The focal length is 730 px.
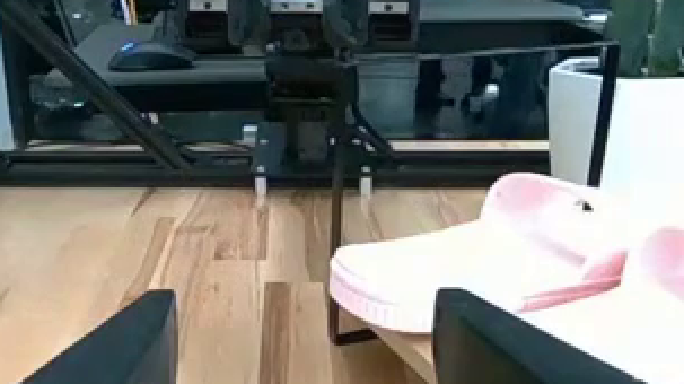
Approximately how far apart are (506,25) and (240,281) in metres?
0.699

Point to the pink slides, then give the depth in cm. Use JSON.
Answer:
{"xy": [594, 283], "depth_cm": 41.6}

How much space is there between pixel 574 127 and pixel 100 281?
1.375 feet

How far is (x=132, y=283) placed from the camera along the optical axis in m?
0.541

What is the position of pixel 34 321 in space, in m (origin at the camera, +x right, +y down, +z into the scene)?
(-0.211, 0.089, 0.480)

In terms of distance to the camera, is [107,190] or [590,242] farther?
[107,190]

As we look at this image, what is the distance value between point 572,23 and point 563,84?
49.1 cm

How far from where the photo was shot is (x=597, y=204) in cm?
46.4

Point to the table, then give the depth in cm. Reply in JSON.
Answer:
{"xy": [19, 339], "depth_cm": 45.6}

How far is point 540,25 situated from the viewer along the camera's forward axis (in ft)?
3.622

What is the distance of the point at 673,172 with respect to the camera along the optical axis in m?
0.643

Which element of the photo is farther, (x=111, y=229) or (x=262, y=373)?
(x=111, y=229)

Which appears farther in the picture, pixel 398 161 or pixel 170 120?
pixel 170 120

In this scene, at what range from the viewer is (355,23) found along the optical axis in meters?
0.569

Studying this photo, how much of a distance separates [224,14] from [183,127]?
481 mm

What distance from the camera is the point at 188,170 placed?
765mm

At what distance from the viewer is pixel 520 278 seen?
16.67 inches

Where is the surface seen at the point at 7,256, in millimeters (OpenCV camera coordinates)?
(-278, 54, 577)

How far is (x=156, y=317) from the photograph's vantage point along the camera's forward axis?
9.0 cm
